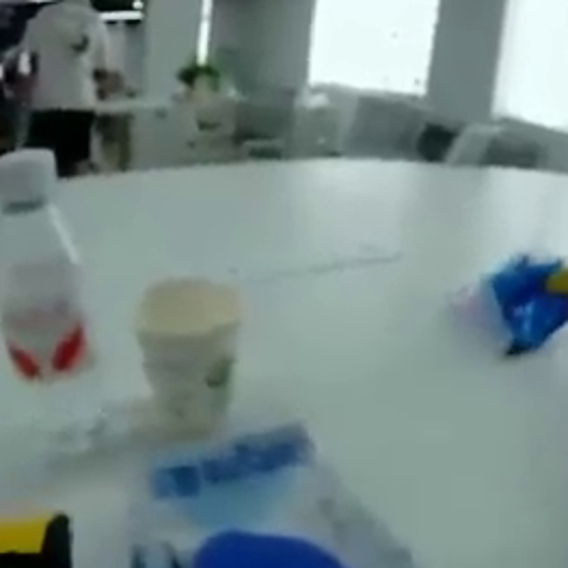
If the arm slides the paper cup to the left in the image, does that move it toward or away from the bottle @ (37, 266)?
toward
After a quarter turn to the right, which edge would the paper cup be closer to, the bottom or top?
top
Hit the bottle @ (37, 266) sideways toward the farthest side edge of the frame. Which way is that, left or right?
right
